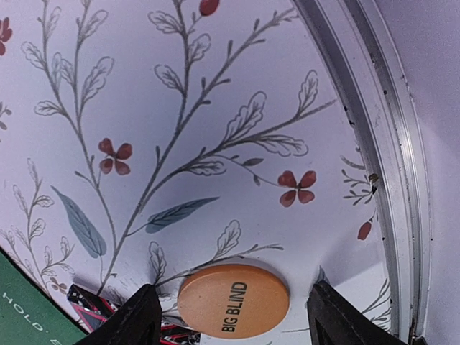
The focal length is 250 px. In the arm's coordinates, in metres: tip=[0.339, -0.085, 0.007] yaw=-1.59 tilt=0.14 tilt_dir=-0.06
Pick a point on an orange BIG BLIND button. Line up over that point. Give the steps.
Orange BIG BLIND button: at (226, 301)
Going straight down, the gripper lands at: (234, 296)
Error right in the picture ≈ -0.003 m
Error up in the picture ≈ -0.001 m
Picture right, in the arm's axes = (cos(yaw), sin(yaw)) = (cos(-1.59), sin(-1.59)) = (-0.019, -1.000)
Picture up, in the arm's axes = (-sin(yaw), cos(yaw)) = (1.000, -0.019)
Move = error right * picture right + error up * picture up = -0.003 * (-0.019, -1.000) + (-0.001) * (1.000, -0.019) = (-0.001, 0.003) m
Target = tip + move = (0.339, -0.085) + (-0.001, 0.003) = (0.338, -0.082) m
Distance to move = sqrt((-0.001)^2 + 0.003^2) = 0.003 m
Lined up already (within 0.02 m)? 0.003 < 0.02, so yes
